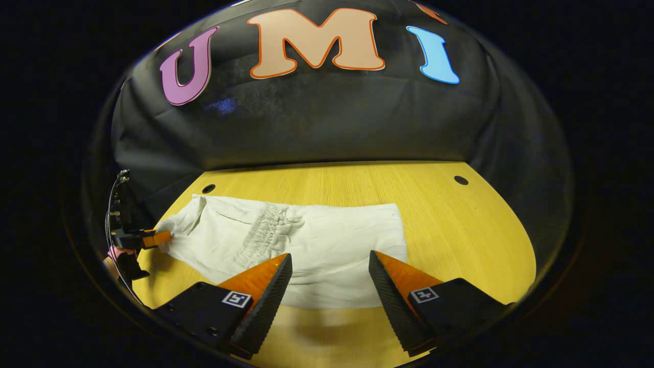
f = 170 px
Q1. Tell me if the table near (460, 230) is farther away than the spot at pixel (202, 124). Write 1 for yes and 0 for no.
A1. 0

Q2. distance camera the waistband near (260, 230)
A2. The camera depth at the waistband near (260, 230) is 25.7 centimetres.

Q3. Distance between the trousers near (332, 246) and the spot at pixel (418, 146) please
A3. The estimated distance from the spot at pixel (418, 146) to the trousers near (332, 246) is 43.5 centimetres.

Q4. Tell which is farther away: the trousers near (332, 246) or the spot at pixel (240, 128).
A4. Measured from the camera, the farther of the trousers near (332, 246) and the spot at pixel (240, 128) is the spot at pixel (240, 128).

Q5. Let me know whether the spot at pixel (440, 175) is farther from the camera than 37 centimetres. Write 1 for yes and 0 for no.
A5. 1

Q6. Compare the spot at pixel (418, 146) with the spot at pixel (271, 169): which one is closer to the camera?
A6. In the depth comparison of the spot at pixel (418, 146) and the spot at pixel (271, 169), the closer one is the spot at pixel (418, 146).

